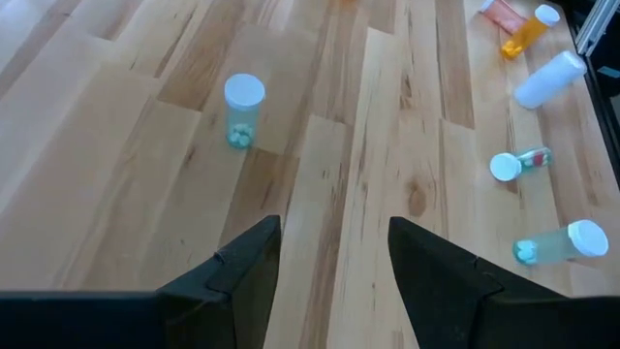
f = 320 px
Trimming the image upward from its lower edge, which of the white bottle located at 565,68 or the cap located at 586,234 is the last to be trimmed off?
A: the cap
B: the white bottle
B
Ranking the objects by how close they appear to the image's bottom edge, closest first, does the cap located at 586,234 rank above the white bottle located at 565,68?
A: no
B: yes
B
